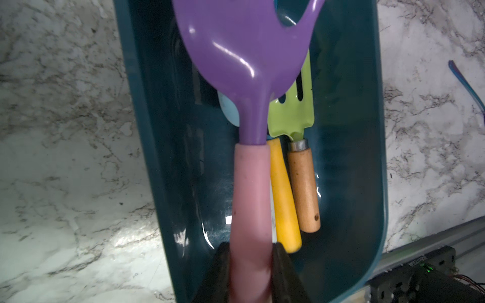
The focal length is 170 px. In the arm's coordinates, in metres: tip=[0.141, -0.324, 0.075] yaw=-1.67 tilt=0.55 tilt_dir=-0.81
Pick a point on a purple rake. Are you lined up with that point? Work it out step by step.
Purple rake: pixel (241, 52)
Going straight down, the gripper lands at: (221, 209)
Error right in the image ≈ -0.009 m (as if seen from straight overhead; perspective puts the point's pixel right of the landing spot)
Error up in the image ≈ 0.092 m
Image right, in the arm's axes = (cos(yaw), sin(yaw)) = (cos(-1.67), sin(-1.67)) = (-0.099, -0.995)
Image up, in the arm's axes = (-sin(yaw), cos(yaw)) = (0.995, -0.099)
Move = error right × image right + error up × image up = -0.009 × (-0.099, -0.995) + 0.092 × (0.995, -0.099) = (0.092, 0.000) m
Target = tip + move = (0.141, -0.324) + (0.092, 0.000) = (0.233, -0.324) m
Length of the move = √(0.092² + 0.000²) = 0.092 m
Lined up (within 0.02 m)? 0.092 ≥ 0.02, so no
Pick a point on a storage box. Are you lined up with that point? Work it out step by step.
Storage box: pixel (346, 170)
Going straight down, the gripper lands at: (221, 209)
Error right in the image ≈ 0.111 m
Error up in the image ≈ 0.032 m
Image right, in the arm's axes = (cos(yaw), sin(yaw)) = (cos(-1.67), sin(-1.67)) = (-0.099, -0.995)
Image up, in the arm's axes = (-sin(yaw), cos(yaw)) = (0.995, -0.099)
Move = error right × image right + error up × image up = 0.111 × (-0.099, -0.995) + 0.032 × (0.995, -0.099) = (0.021, -0.114) m
Target = tip + move = (0.141, -0.324) + (0.021, -0.114) = (0.162, -0.438) m
Length of the move = √(0.021² + (-0.114)²) = 0.116 m
Lined up (within 0.02 m)? 0.116 ≥ 0.02, so no
